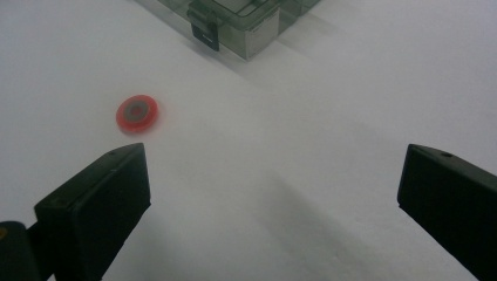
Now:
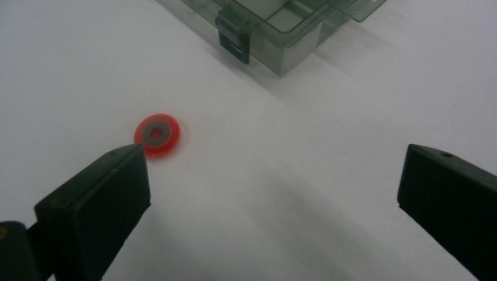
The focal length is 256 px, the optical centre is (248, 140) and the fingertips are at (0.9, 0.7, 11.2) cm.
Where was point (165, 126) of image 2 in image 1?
[144, 104]
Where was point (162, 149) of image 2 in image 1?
[141, 124]
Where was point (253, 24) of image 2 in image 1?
[218, 12]
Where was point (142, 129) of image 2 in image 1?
[123, 108]
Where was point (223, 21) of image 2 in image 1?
[193, 13]
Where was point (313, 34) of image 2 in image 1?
[272, 21]
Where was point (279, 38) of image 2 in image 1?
[239, 21]
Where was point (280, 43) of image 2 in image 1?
[241, 27]
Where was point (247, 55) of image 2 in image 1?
[217, 43]
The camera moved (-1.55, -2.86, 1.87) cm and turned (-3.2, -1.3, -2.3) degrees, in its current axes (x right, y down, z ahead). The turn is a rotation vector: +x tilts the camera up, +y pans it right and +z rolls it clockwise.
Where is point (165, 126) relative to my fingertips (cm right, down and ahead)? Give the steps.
Same point in image 1: (144, 104)
Lens distortion: small
Corrected for the turn = (144, 104) rotated by (3.2, 1.3, 2.3) degrees = (152, 86)
Parallax in y = 86 - 126 = -40 px
Pixels from centre = 86 - 140 = -54 px
Depth = (focal length × move down - pixels from centre × move ahead) / parallax = (256 × (-2.86) - (-54) × 1.87) / (-40) = (-732.16 - (-100.98)) / (-40) = -631.18 / (-40) = 15.8 cm
Right of the camera = (x - centre x) × depth / focal length = (165 - 248) × 15.8 / 256 = -5.1 cm
Down from the camera = (y - centre y) × depth / focal length = (126 - 140) × 15.8 / 256 = -0.9 cm
Offset = (right, down, depth) - fingertips = (-5.1, -0.9, 15.8) - (0.9, 0.7, 11.2) = (-6.0, -1.6, 4.6) cm
Between the fingers? no
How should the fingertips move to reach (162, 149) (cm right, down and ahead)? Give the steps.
Same point in image 1: (141, 124)
Lens distortion: small
Corrected for the turn = (141, 124) rotated by (3.2, 1.3, 2.3) degrees = (148, 106)
Parallax in y = 106 - 149 = -43 px
Pixels from centre = 106 - 140 = -34 px
Depth = (focal length × move down - pixels from centre × move ahead) / parallax = (256 × (-2.86) - (-34) × 1.87) / (-43) = (-732.16 - (-63.58)) / (-43) = -668.58 / (-43) = 15.5 cm
Right of the camera = (x - centre x) × depth / focal length = (162 - 248) × 15.5 / 256 = -5.2 cm
Down from the camera = (y - centre y) × depth / focal length = (149 - 140) × 15.5 / 256 = 0.5 cm
Offset = (right, down, depth) - fingertips = (-5.2, 0.5, 15.5) - (0.9, 0.7, 11.2) = (-6.1, -0.2, 4.3) cm
Between the fingers? no
